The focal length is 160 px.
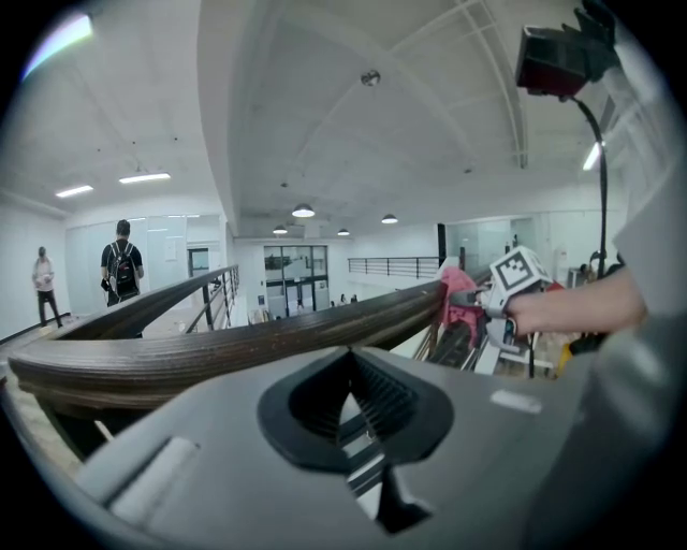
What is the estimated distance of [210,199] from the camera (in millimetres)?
3615

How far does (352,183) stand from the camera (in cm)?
485.1

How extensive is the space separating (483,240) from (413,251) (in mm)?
2712

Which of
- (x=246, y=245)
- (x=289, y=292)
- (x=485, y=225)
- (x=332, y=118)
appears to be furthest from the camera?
(x=289, y=292)

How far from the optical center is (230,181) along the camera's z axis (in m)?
1.656

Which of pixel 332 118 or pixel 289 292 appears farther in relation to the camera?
pixel 289 292

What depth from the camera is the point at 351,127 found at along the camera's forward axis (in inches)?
100.87

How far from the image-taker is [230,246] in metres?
4.394

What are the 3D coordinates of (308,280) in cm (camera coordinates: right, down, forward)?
(-185.2, 75.9, 822.7)

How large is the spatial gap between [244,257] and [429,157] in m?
7.390

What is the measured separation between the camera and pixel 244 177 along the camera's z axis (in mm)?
3661

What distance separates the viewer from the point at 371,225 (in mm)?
7207

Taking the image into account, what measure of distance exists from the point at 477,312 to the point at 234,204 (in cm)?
358.3

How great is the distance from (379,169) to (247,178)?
12.119 ft

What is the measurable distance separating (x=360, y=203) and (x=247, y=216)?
15.663 feet

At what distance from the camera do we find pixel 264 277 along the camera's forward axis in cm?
674.5

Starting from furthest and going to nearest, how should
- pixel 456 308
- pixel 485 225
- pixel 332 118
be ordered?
pixel 485 225 → pixel 332 118 → pixel 456 308

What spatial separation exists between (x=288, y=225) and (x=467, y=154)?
629.3cm

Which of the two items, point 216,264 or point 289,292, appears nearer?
point 216,264

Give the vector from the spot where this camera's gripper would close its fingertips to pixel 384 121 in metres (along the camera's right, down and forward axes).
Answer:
(0.755, -2.778, 2.287)

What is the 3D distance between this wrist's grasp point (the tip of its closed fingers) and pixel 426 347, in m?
3.965

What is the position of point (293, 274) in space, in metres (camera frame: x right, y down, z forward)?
(-2.507, 0.405, 7.761)

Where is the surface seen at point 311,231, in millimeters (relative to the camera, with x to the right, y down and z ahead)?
(-1275, -1366, 6189)

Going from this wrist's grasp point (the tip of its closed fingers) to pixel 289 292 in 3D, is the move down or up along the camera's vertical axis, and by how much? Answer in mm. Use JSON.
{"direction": "down", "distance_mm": 1244}

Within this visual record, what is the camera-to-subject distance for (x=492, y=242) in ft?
15.031

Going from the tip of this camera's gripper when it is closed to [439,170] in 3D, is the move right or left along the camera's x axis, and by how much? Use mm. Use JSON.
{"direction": "right", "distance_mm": 2749}

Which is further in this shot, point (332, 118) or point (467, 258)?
point (467, 258)
